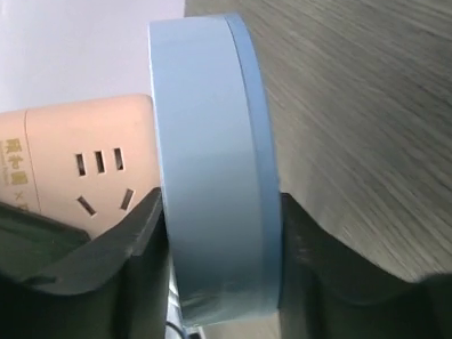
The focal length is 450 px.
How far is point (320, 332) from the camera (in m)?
0.075
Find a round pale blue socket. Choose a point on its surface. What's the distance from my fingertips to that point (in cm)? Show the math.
Where the fingertips would meet: at (226, 200), depth ≈ 14.9 cm
Round pale blue socket: at (216, 147), depth ≈ 11.1 cm
Forward = object depth - fingertip depth = 11.1 - 14.9 = -3.8 cm
Right of the fingertips ≈ -0.2 cm
Down from the fingertips ≈ -1.8 cm
Straight-line distance = √(forward² + right² + down²) = √((-3.8)² + (-0.2)² + (-1.8)²) = 4.2 cm
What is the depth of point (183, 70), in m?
0.117
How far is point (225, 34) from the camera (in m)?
0.125
